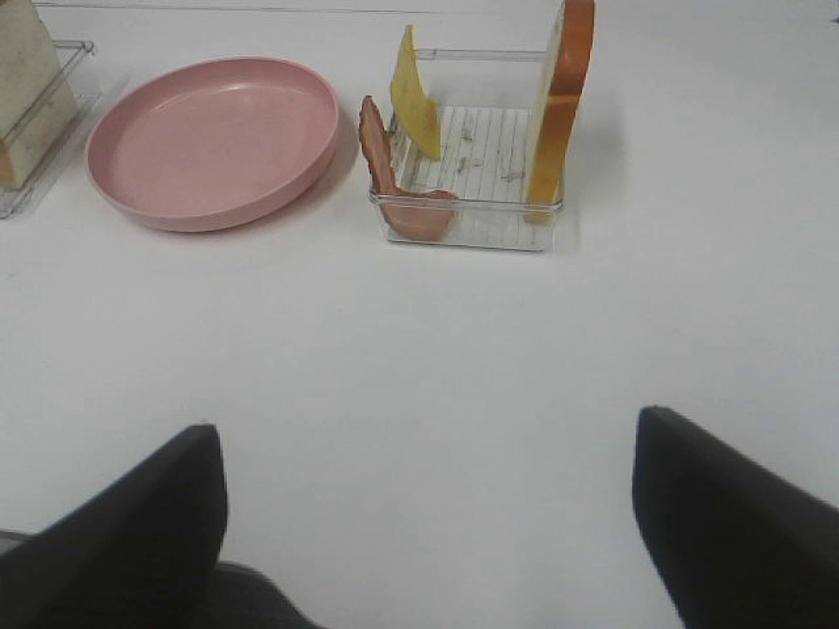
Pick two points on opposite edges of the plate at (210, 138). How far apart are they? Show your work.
Real size ~ 20.1 cm
Edge pixels: (96, 185), (338, 104)
Size in the image = sqrt((338 - 96)**2 + (185 - 104)**2) = 255 px
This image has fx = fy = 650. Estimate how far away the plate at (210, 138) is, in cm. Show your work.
Distance = focal length * real size / size in the image = 650 * 20.1 / 255 = 51.2 cm
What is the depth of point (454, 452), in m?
0.378
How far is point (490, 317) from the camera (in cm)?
43.8
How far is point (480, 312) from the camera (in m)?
0.441
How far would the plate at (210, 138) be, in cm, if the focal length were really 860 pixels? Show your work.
Distance = focal length * real size / size in the image = 860 * 20.1 / 255 = 67.8 cm
